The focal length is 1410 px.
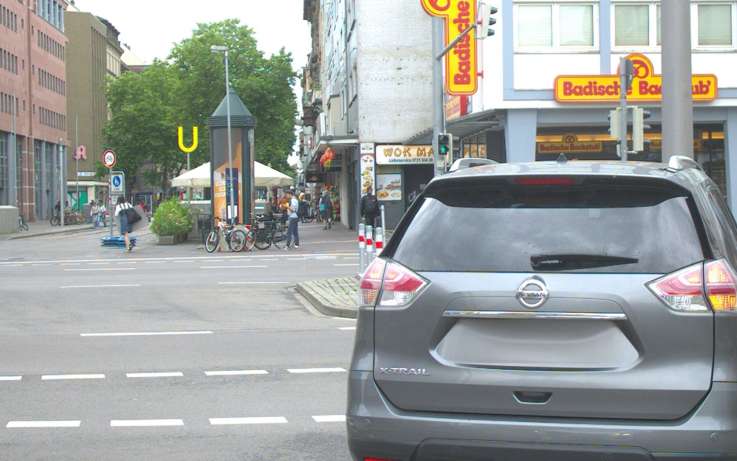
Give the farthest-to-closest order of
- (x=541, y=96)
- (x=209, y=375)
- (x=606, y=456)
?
(x=541, y=96), (x=209, y=375), (x=606, y=456)

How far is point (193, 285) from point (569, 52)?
16320 mm

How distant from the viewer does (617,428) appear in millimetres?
5294

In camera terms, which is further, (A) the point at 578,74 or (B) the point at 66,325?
(A) the point at 578,74

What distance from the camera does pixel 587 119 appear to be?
39.1m

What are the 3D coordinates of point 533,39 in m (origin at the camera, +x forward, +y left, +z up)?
(38.73, -4.53, 5.21)

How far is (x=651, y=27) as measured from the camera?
38.9 metres

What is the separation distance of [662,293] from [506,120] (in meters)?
35.0

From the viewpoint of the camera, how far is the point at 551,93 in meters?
38.5

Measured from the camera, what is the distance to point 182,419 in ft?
32.1

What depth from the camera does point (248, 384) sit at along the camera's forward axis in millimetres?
11679

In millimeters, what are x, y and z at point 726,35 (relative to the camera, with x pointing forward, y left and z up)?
(38948, -9908, 5342)

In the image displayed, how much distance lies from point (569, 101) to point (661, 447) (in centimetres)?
3387

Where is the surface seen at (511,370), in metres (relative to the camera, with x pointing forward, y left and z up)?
(5.41, -0.55, -0.54)

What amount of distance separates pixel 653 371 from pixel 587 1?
34.4 metres

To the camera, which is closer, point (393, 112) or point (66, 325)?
point (66, 325)

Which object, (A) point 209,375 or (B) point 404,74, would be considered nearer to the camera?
(A) point 209,375

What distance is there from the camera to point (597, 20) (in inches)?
1528

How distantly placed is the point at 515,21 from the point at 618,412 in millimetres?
33941

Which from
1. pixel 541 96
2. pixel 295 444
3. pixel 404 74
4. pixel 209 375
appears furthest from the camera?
pixel 404 74

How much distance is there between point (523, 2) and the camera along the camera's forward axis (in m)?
38.5

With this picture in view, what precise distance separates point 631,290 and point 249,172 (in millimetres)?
40162

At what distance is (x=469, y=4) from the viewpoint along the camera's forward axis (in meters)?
40.6
